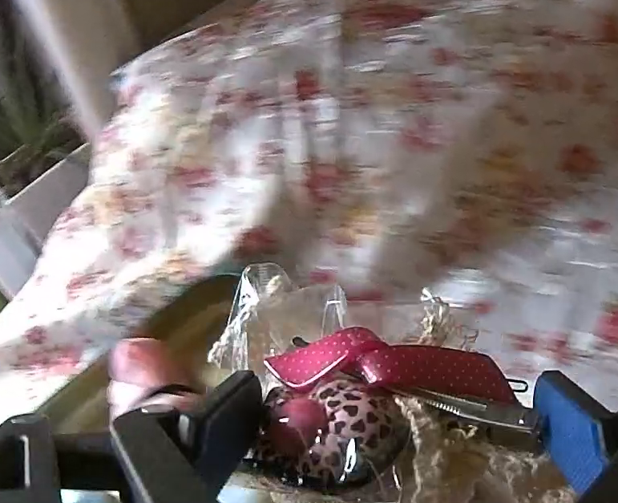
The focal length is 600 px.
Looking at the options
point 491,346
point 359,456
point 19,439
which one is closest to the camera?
point 19,439

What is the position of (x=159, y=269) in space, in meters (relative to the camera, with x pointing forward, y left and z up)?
(0.380, 0.098, -0.012)

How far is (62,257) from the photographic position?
452 mm

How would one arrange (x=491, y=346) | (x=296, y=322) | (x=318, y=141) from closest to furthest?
1. (x=296, y=322)
2. (x=491, y=346)
3. (x=318, y=141)

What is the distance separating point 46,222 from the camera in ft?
2.03

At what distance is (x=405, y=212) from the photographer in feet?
1.08

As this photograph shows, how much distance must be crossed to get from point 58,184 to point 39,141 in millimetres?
87

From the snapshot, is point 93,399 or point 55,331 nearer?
point 93,399

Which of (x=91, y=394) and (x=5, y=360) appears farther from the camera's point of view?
(x=5, y=360)

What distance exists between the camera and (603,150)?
350mm

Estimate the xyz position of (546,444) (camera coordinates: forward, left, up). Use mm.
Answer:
(108, -46, -39)

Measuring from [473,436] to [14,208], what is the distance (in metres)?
0.60

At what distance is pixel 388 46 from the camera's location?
36.7 centimetres

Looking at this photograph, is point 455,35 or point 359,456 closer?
point 359,456

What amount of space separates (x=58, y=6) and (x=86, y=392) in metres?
0.31

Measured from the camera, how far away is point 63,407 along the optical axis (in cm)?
33.8

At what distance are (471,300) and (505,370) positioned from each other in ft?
0.15

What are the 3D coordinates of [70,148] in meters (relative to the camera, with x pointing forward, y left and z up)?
(0.627, 0.270, 0.111)

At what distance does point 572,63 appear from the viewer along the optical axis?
0.34 m

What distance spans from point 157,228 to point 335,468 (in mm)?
305

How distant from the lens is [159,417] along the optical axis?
3.78 inches

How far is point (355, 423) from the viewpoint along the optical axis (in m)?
0.12

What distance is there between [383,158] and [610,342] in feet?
0.52
